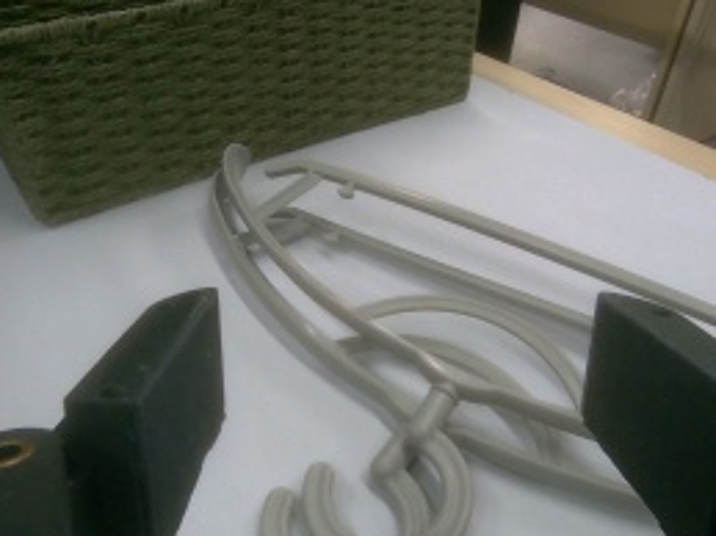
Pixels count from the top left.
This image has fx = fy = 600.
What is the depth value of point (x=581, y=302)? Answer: 0.334 metres.
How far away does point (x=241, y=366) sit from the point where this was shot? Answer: 0.290 metres.
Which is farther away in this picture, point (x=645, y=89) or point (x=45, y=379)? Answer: Point (x=645, y=89).
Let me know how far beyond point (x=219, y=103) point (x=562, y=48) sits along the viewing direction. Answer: 1.853 metres.
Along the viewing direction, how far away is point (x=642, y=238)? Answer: 0.383 metres.
